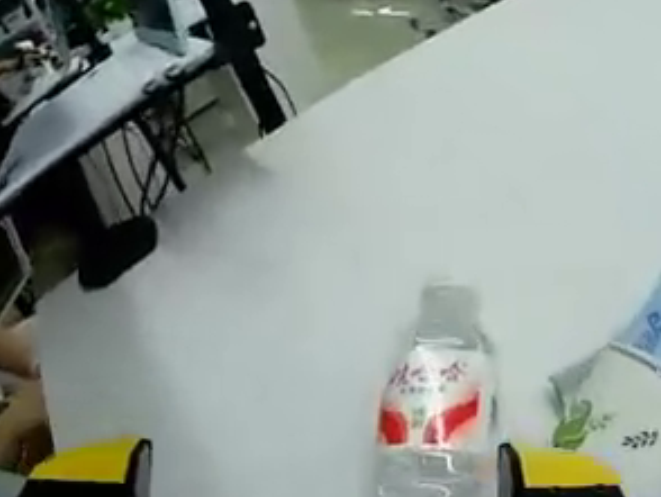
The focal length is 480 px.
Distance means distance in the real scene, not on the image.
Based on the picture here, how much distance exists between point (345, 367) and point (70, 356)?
0.264 m

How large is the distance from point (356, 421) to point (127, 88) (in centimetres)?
35.8

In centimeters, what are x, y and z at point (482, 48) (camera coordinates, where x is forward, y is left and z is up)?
(56.3, -20.1, 26.2)

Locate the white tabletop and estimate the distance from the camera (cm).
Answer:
(635, 120), 35.7 cm

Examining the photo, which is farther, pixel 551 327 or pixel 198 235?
pixel 198 235

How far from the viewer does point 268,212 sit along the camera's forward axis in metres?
0.437

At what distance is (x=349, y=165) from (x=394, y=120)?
0.085 meters

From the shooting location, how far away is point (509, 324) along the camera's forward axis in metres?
0.265

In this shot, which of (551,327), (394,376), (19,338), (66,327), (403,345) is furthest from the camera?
(19,338)

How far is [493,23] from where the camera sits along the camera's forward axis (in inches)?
24.53

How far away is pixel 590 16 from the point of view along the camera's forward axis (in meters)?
0.551

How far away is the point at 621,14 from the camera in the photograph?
53.1 cm

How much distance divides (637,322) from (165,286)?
365 mm

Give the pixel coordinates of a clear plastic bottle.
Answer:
(426, 446)

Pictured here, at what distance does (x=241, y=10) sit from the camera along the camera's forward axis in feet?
1.706

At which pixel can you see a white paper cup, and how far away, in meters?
(639,417), 0.131 meters

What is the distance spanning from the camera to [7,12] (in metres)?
3.417

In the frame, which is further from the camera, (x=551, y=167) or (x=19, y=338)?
(x=19, y=338)

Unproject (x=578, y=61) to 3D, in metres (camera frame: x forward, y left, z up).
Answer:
(0.465, -0.289, 0.214)

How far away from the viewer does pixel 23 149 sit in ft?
1.470
